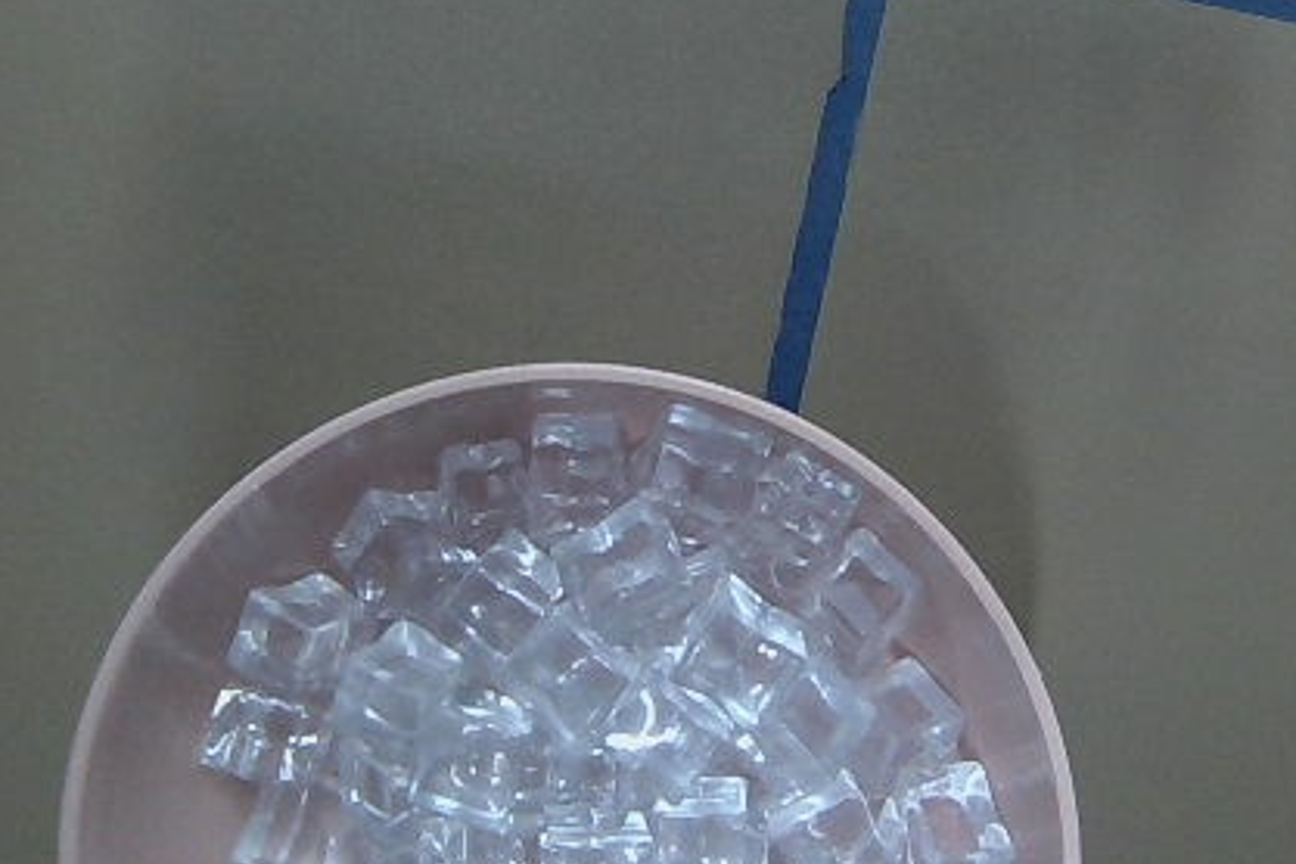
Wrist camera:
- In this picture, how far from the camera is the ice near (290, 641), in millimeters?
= 326
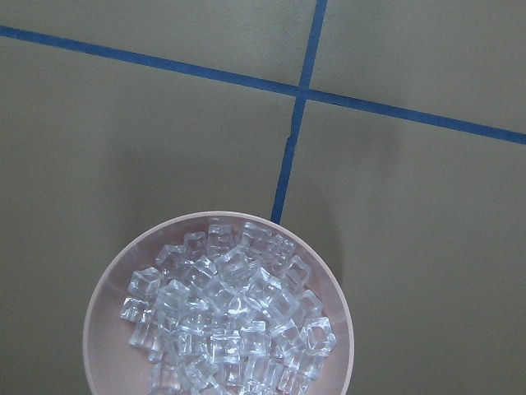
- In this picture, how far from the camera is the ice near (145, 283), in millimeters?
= 325
